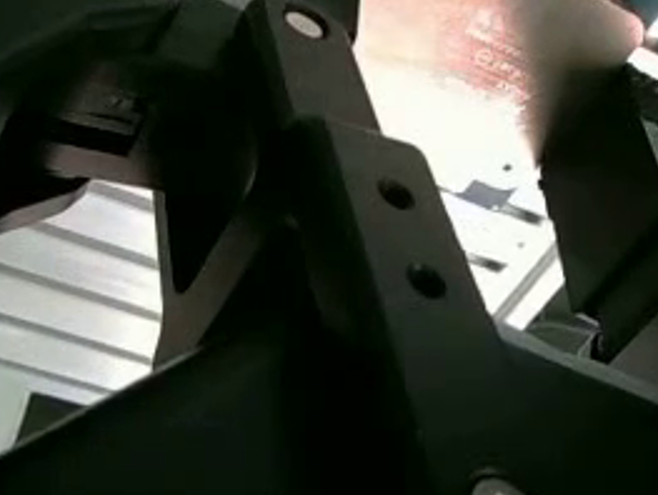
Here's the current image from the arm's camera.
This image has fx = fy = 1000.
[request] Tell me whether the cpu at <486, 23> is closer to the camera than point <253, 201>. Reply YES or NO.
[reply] NO
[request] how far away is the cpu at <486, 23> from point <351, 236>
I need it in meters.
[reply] 0.071 meters
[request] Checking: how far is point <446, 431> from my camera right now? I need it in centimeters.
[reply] 6.7 centimeters
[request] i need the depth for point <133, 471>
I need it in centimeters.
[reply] 6.4 centimeters
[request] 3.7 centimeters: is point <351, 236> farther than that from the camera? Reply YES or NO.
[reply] YES
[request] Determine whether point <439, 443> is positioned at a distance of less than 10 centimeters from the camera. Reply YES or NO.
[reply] YES
